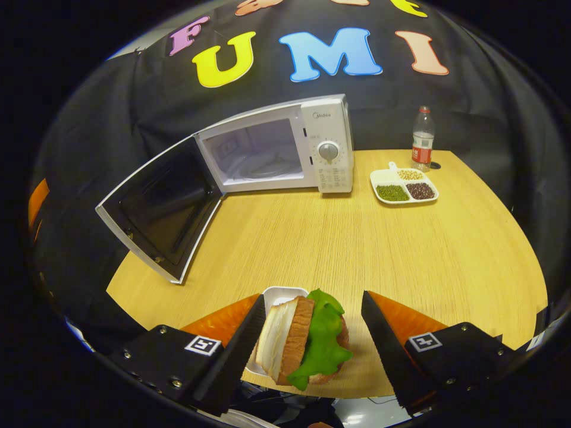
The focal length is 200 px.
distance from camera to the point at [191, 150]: 44 cm
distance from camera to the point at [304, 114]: 33 cm
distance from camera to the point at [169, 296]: 33 cm
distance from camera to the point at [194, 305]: 30 cm
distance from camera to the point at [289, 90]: 58 cm
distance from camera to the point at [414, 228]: 31 cm
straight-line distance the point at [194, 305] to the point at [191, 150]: 42 cm
